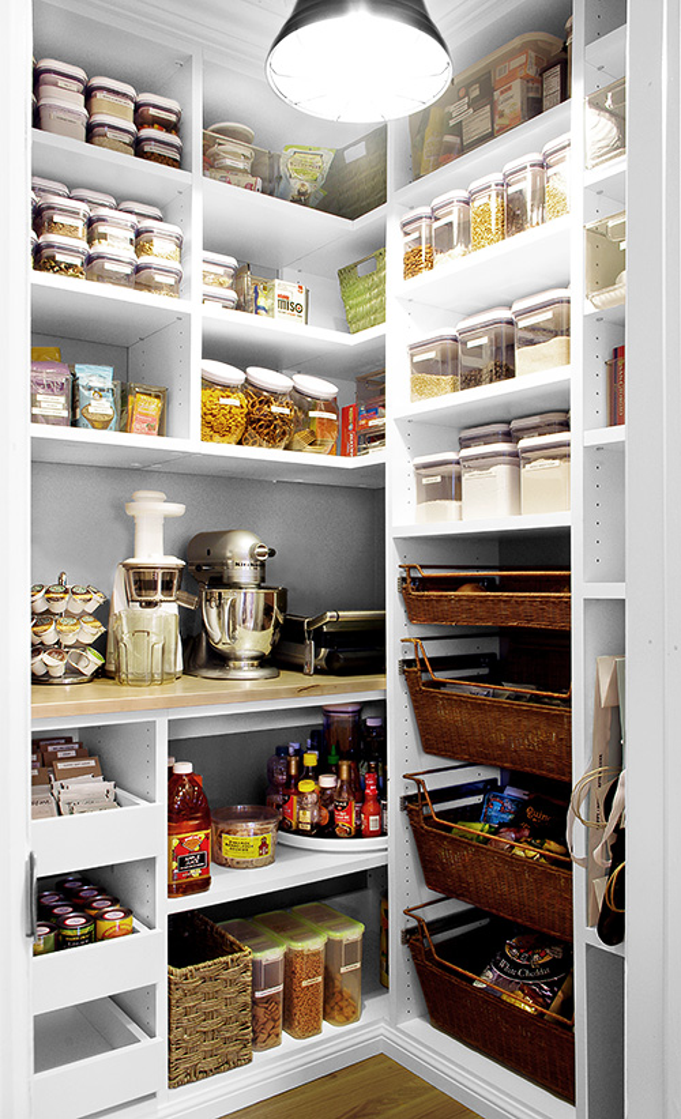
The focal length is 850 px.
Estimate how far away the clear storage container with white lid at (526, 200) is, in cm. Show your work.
Edge pixels: (523, 156), (526, 230)
Actual size ~ 16.2 cm
Size in pixels = sqrt((526 - 523)**2 + (230 - 156)**2) = 74 px
Distance = focal length * actual size / size in pixels = 850 * 16.2 / 74 = 186.1 cm
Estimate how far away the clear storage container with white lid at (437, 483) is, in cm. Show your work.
Edge pixels: (438, 453), (438, 523)
Actual size ~ 17.5 cm
Size in pixels = 523 - 453 = 70 px
Distance = focal length * actual size / size in pixels = 850 * 17.5 / 70 = 212.5 cm
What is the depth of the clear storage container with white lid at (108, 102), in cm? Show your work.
Edge pixels: (86, 94), (135, 103)
Actual size ~ 11.7 cm
Size in pixels = sqrt((135 - 86)**2 + (103 - 94)**2) = 50 px
Distance = focal length * actual size / size in pixels = 850 * 11.7 / 50 = 198.9 cm
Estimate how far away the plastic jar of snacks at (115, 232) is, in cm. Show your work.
Edge pixels: (87, 232), (136, 232)
Actual size ~ 11.2 cm
Size in pixels = 136 - 87 = 49 px
Distance = focal length * actual size / size in pixels = 850 * 11.2 / 49 = 194.3 cm
